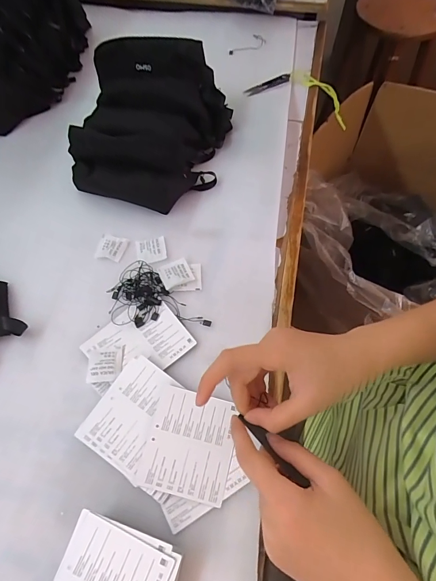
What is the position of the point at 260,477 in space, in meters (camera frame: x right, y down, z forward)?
(0.030, 0.131, 0.240)

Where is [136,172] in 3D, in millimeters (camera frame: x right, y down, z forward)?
(-120, -173, 501)

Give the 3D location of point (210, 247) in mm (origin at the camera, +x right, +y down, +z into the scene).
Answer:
(-11, -62, 489)

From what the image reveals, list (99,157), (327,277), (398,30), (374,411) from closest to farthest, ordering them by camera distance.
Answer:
(374,411), (99,157), (327,277), (398,30)

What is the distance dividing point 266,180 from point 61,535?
0.52 metres

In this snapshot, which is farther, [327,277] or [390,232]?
[390,232]

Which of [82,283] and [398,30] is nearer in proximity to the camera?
[82,283]

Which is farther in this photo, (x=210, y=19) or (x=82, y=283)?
(x=210, y=19)

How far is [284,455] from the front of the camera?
273mm

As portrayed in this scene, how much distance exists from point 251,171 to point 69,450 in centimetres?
46.1

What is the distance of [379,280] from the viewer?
1213 mm

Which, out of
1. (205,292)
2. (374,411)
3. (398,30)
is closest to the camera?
(374,411)

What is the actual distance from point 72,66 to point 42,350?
1.916 ft

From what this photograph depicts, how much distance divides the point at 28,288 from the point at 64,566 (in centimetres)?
32.0

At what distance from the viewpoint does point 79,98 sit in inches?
25.82

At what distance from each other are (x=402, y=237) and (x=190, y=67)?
0.85 m

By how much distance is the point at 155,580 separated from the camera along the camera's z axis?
294 mm

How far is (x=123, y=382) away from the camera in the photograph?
0.39 meters

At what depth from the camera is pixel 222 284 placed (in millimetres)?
463

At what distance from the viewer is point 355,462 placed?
320 mm

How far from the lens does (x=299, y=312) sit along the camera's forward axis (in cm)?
72.1

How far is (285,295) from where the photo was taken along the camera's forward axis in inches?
17.68

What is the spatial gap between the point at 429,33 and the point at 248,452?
1.39 m
